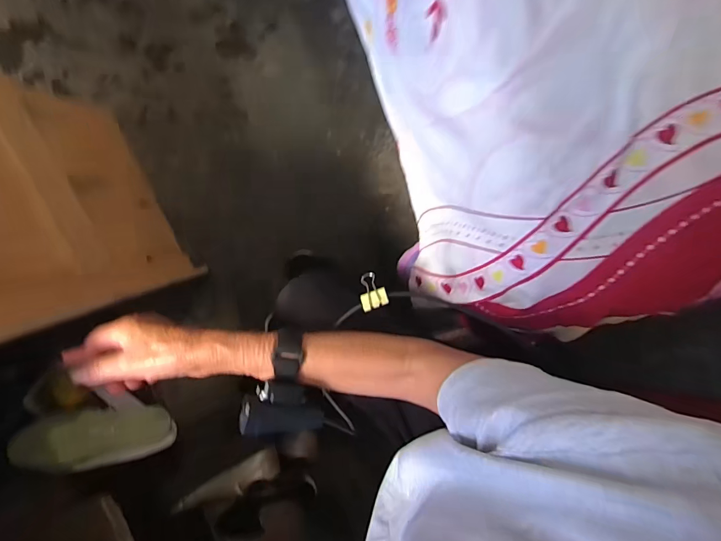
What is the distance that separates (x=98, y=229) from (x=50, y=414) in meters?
0.31

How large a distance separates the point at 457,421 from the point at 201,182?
719 millimetres

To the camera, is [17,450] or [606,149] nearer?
[606,149]

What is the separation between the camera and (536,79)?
1.136 ft

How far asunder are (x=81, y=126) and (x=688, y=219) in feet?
2.92

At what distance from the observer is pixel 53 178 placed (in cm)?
57.4

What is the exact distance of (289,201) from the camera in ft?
2.76

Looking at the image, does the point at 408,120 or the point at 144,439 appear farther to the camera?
the point at 144,439

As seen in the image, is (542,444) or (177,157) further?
(177,157)

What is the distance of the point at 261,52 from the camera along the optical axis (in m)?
0.79

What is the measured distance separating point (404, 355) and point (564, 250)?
0.18 metres

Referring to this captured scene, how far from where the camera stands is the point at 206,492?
2.270 feet

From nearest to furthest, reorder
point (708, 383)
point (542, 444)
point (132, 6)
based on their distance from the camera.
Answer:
point (542, 444)
point (132, 6)
point (708, 383)

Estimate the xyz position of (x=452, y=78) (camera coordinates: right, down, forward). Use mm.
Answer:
(90, -188, 380)

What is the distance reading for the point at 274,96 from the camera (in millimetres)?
798

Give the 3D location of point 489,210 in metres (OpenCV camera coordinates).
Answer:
(0.131, -0.061, 0.395)

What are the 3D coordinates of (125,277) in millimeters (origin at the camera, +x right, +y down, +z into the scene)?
(-377, 12, 626)

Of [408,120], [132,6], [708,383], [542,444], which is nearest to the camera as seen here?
[542,444]

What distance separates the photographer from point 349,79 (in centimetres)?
79.9

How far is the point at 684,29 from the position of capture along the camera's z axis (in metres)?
0.33

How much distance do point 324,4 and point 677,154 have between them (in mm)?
707

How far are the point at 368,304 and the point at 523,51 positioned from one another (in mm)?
267

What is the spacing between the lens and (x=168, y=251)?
75.5 centimetres
